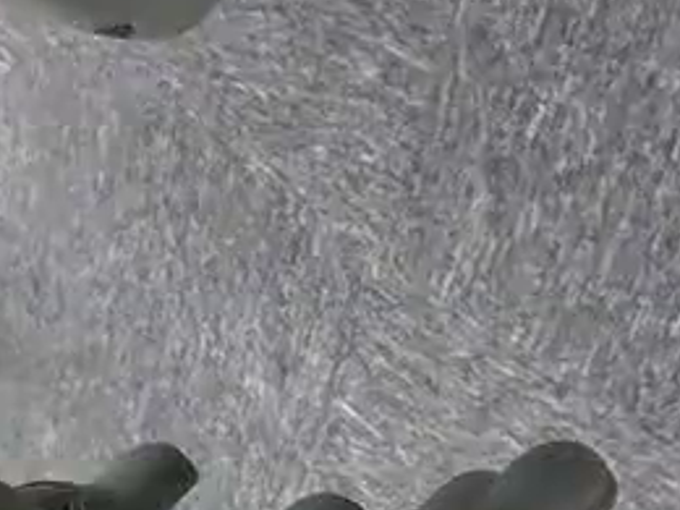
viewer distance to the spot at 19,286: 141.4 centimeters
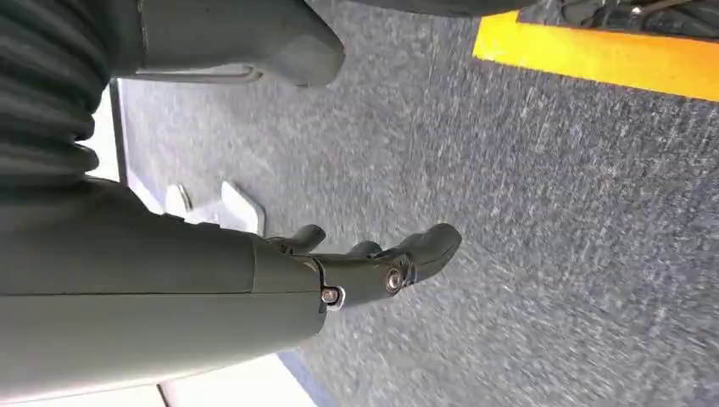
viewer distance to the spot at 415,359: 101.0 centimeters
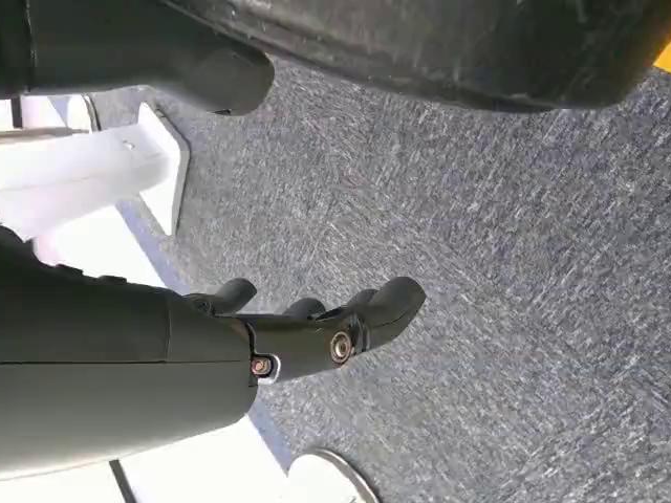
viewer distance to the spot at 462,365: 84.9 centimeters
